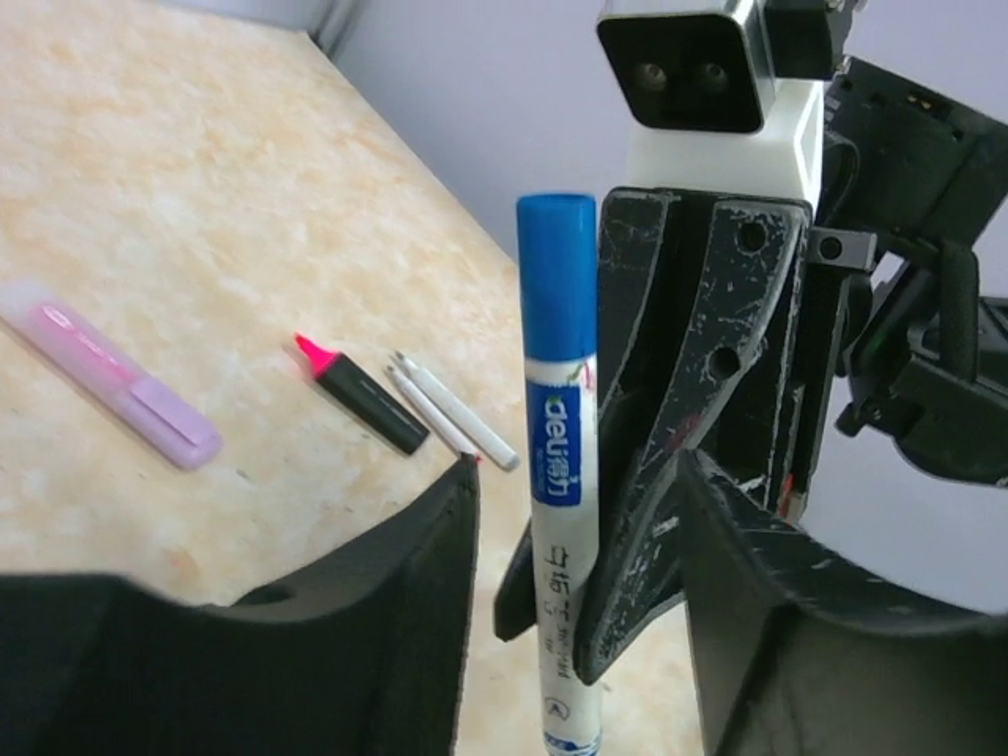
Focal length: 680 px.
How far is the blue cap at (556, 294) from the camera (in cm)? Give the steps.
Physical size ≈ 3.1 cm
Edges: (556, 194), (556, 361)
Apparent size = 361 - 194 = 167 px
Distance = focal length * physical size / apparent size = 680 * 3.1 / 167 = 12.6 cm
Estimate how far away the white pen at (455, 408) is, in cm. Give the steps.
Physical size ≈ 11.3 cm
Edges: (398, 351), (514, 467)
Apparent size = sqrt((514 - 398)^2 + (467 - 351)^2) = 164 px
Distance = focal length * physical size / apparent size = 680 * 11.3 / 164 = 46.9 cm
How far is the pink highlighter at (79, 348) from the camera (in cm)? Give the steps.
Physical size ≈ 12.5 cm
Edges: (1, 284), (210, 457)
Apparent size = sqrt((210 - 1)^2 + (457 - 284)^2) = 271 px
Distance = focal length * physical size / apparent size = 680 * 12.5 / 271 = 31.4 cm
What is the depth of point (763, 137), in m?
0.190
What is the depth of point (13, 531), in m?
0.259
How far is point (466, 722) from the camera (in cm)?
33.1
